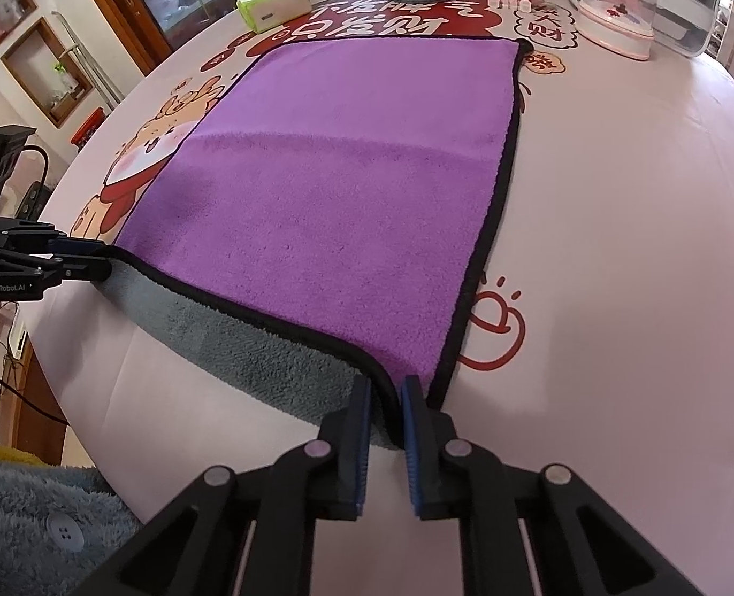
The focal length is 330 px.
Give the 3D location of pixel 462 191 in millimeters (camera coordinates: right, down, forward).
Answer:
(52, -59, 168)

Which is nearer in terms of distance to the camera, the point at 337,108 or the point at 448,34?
the point at 337,108

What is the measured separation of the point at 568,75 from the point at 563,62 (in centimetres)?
2.8

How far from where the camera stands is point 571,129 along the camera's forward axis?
0.579 ft

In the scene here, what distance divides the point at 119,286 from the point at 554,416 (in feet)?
0.94

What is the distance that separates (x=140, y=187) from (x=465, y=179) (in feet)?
0.99

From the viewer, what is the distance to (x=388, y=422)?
0.373ft

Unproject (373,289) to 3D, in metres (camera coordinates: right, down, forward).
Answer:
(0.003, -0.004, 0.158)

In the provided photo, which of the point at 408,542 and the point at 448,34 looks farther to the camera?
the point at 448,34

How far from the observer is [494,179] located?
0.548ft

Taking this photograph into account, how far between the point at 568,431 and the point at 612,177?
6.27 inches

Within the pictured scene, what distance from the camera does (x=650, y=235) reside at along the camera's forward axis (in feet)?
0.45

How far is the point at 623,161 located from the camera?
0.16 metres

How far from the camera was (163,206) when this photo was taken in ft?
0.74

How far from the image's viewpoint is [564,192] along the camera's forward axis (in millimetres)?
159

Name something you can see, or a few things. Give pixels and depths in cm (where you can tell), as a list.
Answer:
- table [624, 252]: 13.8 cm
- domed ornament [622, 1]

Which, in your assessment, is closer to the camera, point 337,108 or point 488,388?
point 488,388

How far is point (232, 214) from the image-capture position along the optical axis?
19.9 cm
